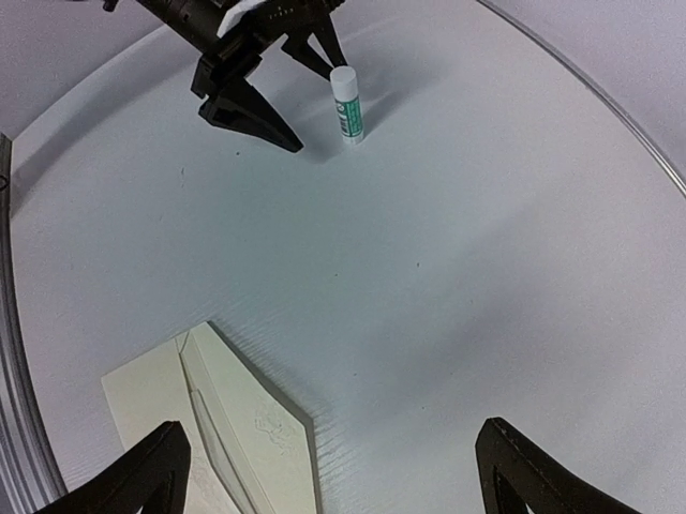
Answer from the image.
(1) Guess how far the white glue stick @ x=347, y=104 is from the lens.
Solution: The white glue stick @ x=347, y=104 has a depth from the camera of 27.7 centimeters.
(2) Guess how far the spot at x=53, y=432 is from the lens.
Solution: The spot at x=53, y=432 has a depth from the camera of 27.3 centimeters.
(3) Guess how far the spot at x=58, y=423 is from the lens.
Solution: The spot at x=58, y=423 has a depth from the camera of 27.6 centimeters.
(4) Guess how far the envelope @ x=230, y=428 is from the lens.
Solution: The envelope @ x=230, y=428 has a depth from the camera of 25.9 centimeters.
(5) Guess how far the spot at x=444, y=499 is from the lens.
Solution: The spot at x=444, y=499 has a depth from the camera of 22.2 centimeters.
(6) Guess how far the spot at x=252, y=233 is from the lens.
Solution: The spot at x=252, y=233 has a depth from the camera of 31.2 centimeters.
